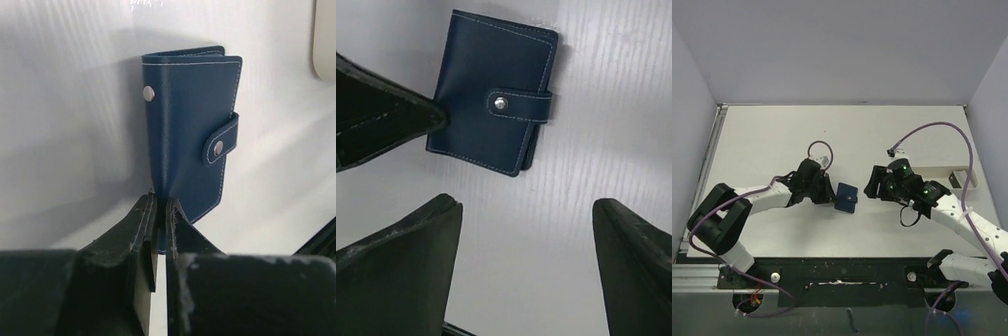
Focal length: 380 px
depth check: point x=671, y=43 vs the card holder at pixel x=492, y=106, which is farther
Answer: card holder at pixel x=492, y=106
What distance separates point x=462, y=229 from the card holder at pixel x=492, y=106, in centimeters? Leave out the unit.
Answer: 11.3
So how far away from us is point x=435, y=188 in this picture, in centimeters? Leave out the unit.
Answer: 33.0
